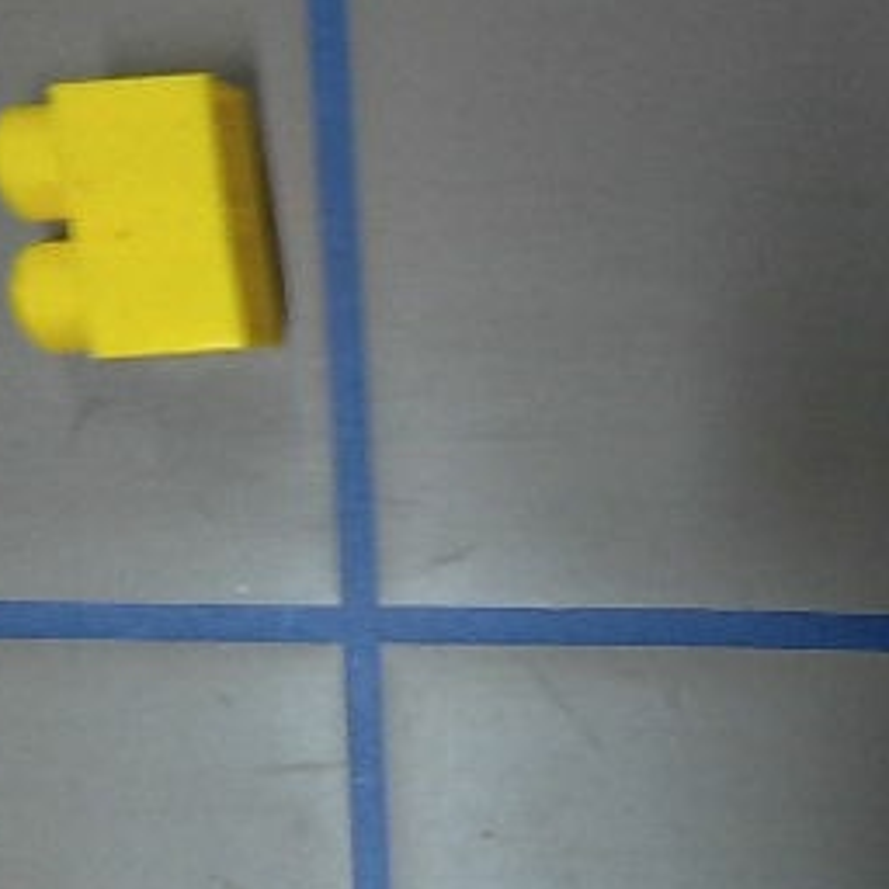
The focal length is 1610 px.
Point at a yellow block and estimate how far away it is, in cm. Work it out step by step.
Position in the image: (144, 213)
Opposite edges: (114, 78), (150, 357)
Apparent size = √((150 - 114)² + (357 - 78)²) = 281 px
Physical size ≈ 6.2 cm
Depth = focal length · physical size / apparent size = 1610 · 6.2 / 281 = 35.5 cm
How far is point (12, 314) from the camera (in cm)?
40.7
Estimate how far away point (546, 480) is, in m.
0.415
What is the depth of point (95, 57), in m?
0.394
